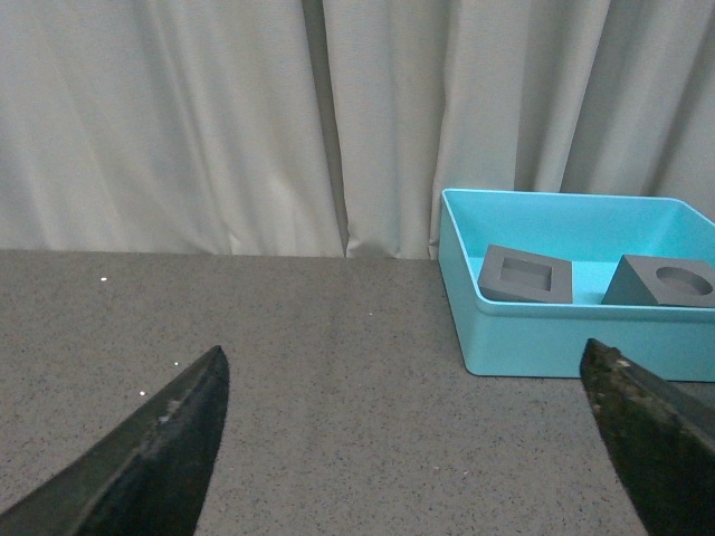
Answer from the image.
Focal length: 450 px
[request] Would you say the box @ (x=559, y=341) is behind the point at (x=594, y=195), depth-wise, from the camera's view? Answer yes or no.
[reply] no
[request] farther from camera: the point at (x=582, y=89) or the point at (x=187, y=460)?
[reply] the point at (x=582, y=89)
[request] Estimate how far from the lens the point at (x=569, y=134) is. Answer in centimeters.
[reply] roughly 54.2 centimetres
